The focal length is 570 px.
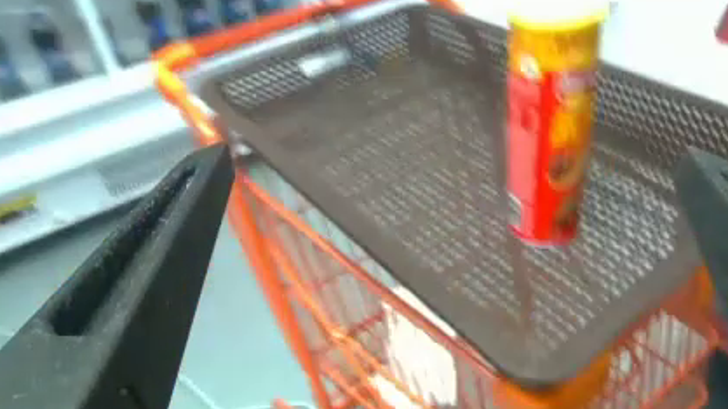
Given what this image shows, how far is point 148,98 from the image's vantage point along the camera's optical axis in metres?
1.629

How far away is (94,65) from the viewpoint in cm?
162.8

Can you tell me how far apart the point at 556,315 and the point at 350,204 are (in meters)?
0.188

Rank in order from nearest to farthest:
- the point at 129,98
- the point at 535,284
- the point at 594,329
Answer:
the point at 594,329, the point at 535,284, the point at 129,98

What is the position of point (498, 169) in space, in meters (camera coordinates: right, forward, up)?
(0.141, 0.589, 0.036)

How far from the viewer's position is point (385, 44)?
0.775m

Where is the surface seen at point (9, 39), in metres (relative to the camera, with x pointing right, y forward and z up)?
(-0.909, 1.524, 0.426)

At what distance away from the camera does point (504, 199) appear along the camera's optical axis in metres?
0.557

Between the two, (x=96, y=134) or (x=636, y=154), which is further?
(x=96, y=134)

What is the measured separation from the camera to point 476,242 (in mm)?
520

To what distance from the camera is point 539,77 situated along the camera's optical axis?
0.400 m

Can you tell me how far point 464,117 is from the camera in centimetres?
65.9

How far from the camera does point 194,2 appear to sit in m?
1.657

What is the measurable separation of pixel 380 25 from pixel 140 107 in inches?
43.46

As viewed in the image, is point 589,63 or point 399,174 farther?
point 399,174

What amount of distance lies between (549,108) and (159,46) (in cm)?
149.7

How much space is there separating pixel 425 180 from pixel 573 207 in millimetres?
165

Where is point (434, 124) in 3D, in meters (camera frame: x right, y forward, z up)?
(0.082, 0.661, 0.093)

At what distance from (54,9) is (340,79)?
1.151m

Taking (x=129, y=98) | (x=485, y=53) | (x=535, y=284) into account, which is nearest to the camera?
(x=535, y=284)

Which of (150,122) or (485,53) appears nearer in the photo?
(485,53)

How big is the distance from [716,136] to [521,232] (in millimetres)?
205

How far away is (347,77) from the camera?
2.498 feet
